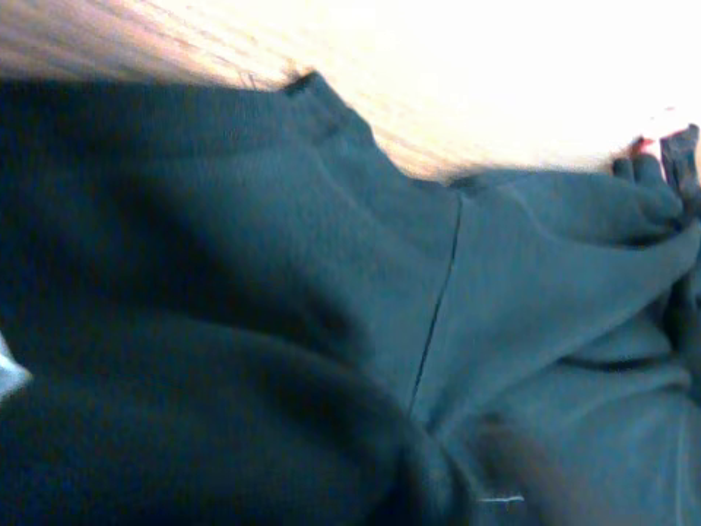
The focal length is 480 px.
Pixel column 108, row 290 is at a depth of 9.5 cm.
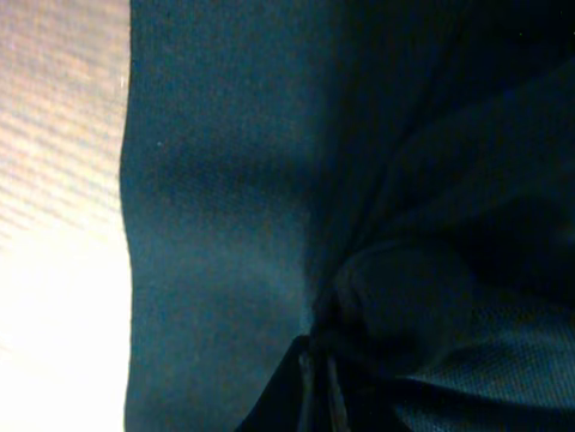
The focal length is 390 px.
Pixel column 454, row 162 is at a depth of 8.5 cm.
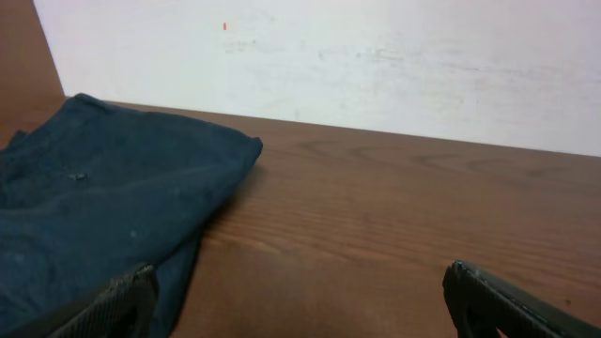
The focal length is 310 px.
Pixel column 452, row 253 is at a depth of 34.0 cm.
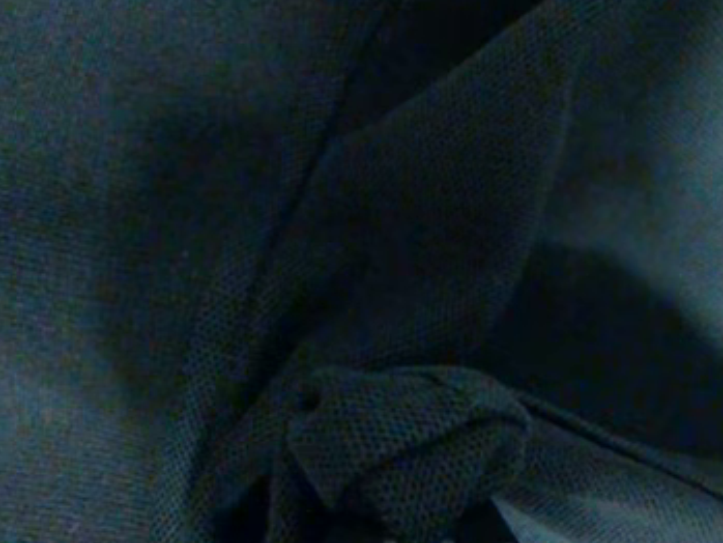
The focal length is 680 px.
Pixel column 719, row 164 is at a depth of 12.8 cm.
